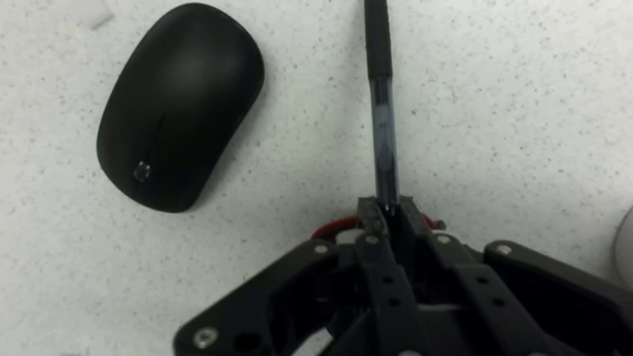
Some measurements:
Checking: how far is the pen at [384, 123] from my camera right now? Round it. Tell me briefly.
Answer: Somewhere near 7 inches.
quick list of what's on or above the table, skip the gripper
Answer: computer mouse, pen, red ring-shaped item mostly hidden, partial pale round object
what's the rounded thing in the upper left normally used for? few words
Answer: moving a cursor and clicking on a computer
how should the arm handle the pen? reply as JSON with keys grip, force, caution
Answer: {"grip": "pinch across the barrel", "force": "light to moderate", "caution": "don't let it twist or slip, and keep the tip from pressing into anything"}
